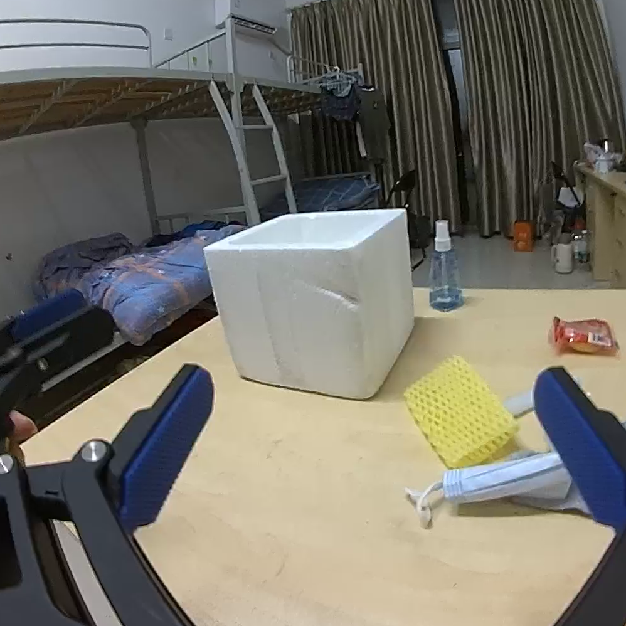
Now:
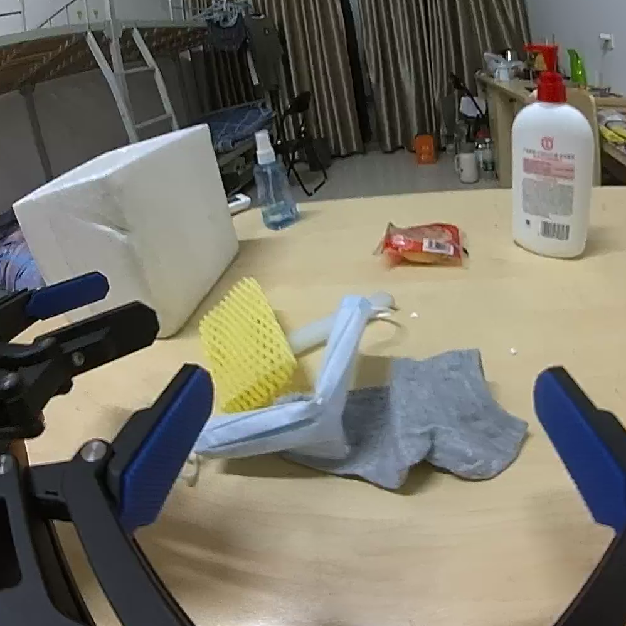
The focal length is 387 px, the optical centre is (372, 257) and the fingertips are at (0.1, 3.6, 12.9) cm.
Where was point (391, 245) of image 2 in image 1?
[563, 336]
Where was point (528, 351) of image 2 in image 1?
out of view
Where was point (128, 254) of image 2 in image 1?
[354, 322]
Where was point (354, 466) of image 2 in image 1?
[573, 503]
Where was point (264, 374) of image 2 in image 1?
[496, 435]
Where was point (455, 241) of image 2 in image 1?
[609, 335]
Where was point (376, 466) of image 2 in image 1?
[589, 503]
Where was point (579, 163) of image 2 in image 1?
out of view
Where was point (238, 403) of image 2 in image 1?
[469, 458]
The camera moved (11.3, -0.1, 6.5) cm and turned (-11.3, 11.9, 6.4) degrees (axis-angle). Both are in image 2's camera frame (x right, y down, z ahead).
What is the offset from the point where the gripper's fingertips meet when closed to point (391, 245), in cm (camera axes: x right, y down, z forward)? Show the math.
Match in image 1: (563, 336)
Lens distortion: too large to triangulate
Depth ≈ 36.1 cm
Right of the camera = (x − centre x) × depth / focal length = (391 − 372) × 36.1 / 387 = 1.8 cm
Down from the camera = (y − centre y) × depth / focal length = (245 − 257) × 36.1 / 387 = -1.1 cm
Offset = (right, down, depth) − fingertips = (1.8, -1.1, 36.1) − (0.1, 3.6, 12.9) = (1.7, -4.7, 23.2) cm
Would the fingertips close on that exact spot? no
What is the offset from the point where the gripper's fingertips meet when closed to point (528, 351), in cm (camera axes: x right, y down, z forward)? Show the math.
Match in image 1: out of view, so can't triangulate
Depth ≈ 24.6 cm
Right of the camera ≈ 10.8 cm
Down from the camera ≈ 6.5 cm
Offset = (right, down, depth) − fingertips = (10.8, 6.5, 24.6) − (0.1, 3.6, 12.9) = (10.7, 2.9, 11.7) cm
Would the fingertips close on that exact spot? no
